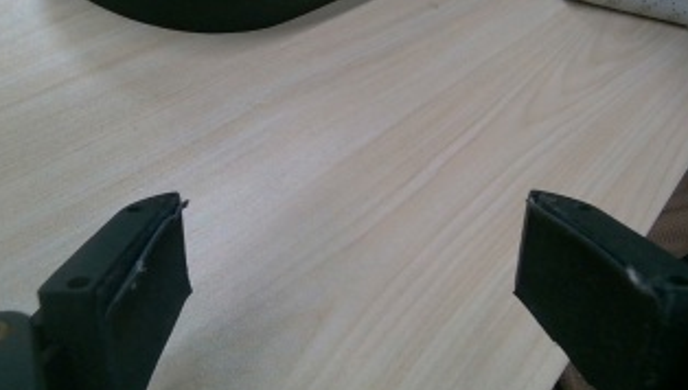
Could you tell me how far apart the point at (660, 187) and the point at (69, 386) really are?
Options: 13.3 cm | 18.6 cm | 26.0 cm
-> 26.0 cm
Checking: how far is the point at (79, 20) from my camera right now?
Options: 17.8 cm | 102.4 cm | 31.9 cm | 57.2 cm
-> 17.8 cm
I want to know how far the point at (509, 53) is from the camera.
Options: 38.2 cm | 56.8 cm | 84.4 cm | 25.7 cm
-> 25.7 cm
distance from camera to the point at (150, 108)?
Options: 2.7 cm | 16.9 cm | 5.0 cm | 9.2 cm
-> 16.9 cm
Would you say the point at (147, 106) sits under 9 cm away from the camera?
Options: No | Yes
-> No
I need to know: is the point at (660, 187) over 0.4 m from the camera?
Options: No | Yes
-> No
